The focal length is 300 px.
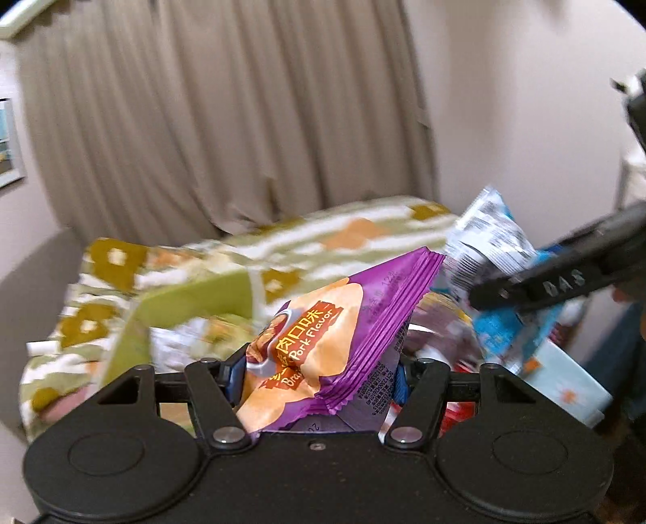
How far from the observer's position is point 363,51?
1.189m

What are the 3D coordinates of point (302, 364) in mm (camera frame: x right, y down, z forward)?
(-6, 32, 108)

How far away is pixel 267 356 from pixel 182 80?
148.4 cm

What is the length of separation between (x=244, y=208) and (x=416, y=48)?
1265 millimetres

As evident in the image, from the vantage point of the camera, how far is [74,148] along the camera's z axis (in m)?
1.114

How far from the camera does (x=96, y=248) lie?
1.085 metres

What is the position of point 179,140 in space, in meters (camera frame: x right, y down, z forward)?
(-0.666, -0.660, 1.225)

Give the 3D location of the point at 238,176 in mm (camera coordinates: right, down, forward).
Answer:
(-395, -504, 1398)

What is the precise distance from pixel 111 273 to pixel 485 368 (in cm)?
140.3

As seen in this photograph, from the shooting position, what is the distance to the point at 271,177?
1393mm

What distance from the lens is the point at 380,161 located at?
1511 mm

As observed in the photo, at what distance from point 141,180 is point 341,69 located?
117.6 centimetres

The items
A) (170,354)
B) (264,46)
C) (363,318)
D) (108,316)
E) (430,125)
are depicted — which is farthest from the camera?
(430,125)

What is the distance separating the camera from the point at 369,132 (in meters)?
1.421

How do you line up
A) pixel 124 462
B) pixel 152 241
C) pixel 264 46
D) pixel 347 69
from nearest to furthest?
pixel 124 462, pixel 264 46, pixel 347 69, pixel 152 241

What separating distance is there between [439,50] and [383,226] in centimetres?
90.9

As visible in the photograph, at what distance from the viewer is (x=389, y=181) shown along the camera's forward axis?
1575 millimetres

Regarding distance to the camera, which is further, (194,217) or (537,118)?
(194,217)

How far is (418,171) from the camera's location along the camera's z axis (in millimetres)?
1557

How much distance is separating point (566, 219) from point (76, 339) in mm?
1771

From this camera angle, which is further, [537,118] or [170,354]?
[537,118]

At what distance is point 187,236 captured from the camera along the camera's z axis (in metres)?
1.572
